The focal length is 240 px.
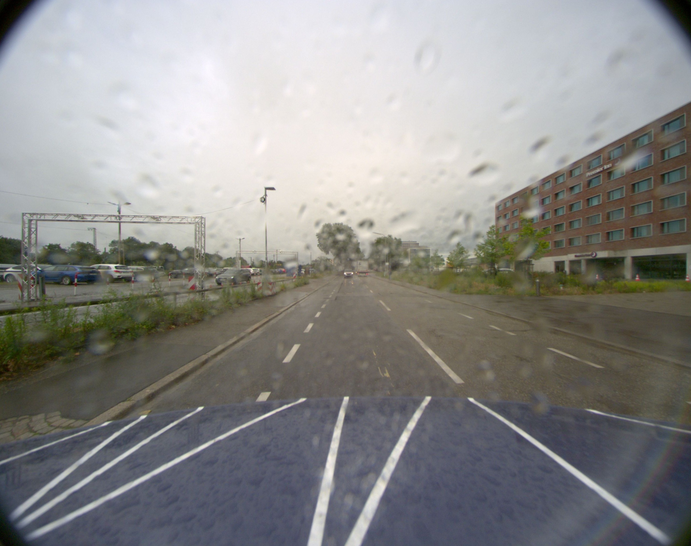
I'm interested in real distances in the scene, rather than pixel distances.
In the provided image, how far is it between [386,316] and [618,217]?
4755cm

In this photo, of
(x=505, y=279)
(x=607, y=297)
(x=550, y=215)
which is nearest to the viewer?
(x=607, y=297)

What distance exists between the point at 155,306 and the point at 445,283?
58.2 ft

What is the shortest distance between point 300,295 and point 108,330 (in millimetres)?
11266

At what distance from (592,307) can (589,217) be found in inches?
1745

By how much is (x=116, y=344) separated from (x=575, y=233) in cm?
5931

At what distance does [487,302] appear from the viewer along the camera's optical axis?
11.1 m

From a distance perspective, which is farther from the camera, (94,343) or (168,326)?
(168,326)

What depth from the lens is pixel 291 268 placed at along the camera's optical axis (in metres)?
44.0

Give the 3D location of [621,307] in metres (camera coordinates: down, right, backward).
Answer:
(1.18, 10.26, -9.07)

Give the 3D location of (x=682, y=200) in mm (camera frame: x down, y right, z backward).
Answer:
(-8621, 38771, -28019)

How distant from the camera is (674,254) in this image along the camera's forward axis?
28885 millimetres

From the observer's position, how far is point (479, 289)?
15.5 metres

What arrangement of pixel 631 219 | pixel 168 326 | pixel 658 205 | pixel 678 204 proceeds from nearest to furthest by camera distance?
pixel 168 326 < pixel 678 204 < pixel 658 205 < pixel 631 219

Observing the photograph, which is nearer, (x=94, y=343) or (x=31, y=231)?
(x=94, y=343)

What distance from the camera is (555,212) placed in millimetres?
46261

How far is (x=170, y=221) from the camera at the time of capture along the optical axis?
31.8 feet

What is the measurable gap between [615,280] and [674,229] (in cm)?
2705

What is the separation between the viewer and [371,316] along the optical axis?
315 inches

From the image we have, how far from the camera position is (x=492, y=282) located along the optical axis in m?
18.0

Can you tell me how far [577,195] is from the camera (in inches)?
1638

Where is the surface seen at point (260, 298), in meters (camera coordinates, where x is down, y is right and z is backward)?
(1.20, -4.56, -12.86)

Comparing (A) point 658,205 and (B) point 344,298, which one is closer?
(B) point 344,298
